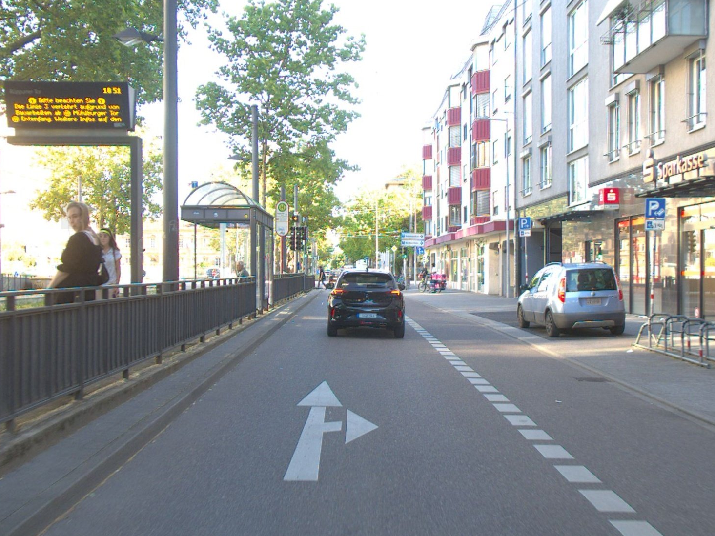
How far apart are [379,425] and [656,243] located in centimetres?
2050

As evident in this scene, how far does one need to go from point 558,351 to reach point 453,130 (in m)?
44.7

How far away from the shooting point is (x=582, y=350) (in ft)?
47.4

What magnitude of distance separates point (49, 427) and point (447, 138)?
60.2m

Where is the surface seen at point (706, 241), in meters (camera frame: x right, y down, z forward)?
(10.16, -0.73, 22.69)

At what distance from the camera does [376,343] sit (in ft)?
50.6

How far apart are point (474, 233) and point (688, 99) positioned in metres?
27.6

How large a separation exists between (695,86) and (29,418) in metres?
19.0

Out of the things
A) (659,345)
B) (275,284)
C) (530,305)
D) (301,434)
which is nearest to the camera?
(301,434)

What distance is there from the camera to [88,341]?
23.6ft

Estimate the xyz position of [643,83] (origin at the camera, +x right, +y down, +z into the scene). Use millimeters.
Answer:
(8578, -5285, 23431)

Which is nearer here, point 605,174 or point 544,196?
point 605,174

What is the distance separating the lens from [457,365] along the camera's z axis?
12.2 m

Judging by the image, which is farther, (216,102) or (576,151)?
(576,151)

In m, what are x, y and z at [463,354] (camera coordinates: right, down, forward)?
(1.85, 1.44, 13.66)

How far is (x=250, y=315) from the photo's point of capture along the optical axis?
60.3 feet

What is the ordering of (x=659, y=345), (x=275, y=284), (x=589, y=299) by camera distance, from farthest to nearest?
1. (x=275, y=284)
2. (x=589, y=299)
3. (x=659, y=345)

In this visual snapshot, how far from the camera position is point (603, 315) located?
17.1m

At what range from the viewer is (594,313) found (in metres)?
17.1

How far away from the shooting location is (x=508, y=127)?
4163 cm

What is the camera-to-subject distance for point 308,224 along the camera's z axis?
53573 millimetres

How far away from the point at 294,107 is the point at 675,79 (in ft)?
40.4

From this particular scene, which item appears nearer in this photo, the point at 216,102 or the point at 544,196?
the point at 216,102
